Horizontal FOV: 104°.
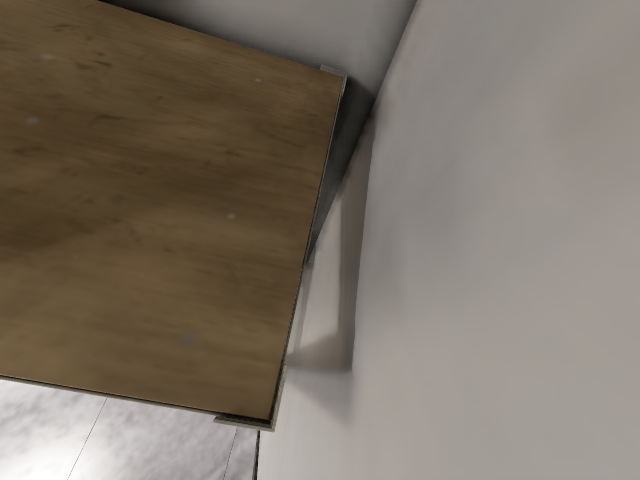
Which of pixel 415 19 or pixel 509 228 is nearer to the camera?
pixel 509 228

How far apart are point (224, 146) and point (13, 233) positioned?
0.17 meters

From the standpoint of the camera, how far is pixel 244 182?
23.4 cm

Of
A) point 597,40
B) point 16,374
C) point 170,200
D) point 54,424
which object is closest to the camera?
point 597,40

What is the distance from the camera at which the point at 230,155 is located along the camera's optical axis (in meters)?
0.24

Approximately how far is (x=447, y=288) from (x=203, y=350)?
156 mm

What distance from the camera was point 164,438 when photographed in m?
1.48

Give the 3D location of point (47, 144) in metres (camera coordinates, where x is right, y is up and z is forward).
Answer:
(-0.232, 0.081, 0.212)

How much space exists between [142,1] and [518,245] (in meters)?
0.47

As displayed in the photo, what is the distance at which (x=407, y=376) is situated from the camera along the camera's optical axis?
0.382 ft

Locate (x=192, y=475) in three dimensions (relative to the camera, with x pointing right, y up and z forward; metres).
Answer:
(-0.732, -1.352, 1.432)

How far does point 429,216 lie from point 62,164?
286 mm

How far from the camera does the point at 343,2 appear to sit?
0.917 feet

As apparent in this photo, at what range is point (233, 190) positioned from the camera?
22.8cm

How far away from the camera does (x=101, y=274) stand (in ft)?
0.58

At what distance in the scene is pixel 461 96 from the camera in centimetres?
12.9

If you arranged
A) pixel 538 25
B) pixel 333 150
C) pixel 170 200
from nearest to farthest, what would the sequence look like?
pixel 538 25 < pixel 170 200 < pixel 333 150

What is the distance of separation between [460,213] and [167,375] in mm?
192

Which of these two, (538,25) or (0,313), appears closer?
(538,25)

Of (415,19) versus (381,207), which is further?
(415,19)

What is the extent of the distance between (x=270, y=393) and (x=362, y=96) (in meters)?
0.39

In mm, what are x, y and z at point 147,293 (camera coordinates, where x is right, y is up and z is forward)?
(-122, -38, 177)

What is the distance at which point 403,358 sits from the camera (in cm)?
12.4
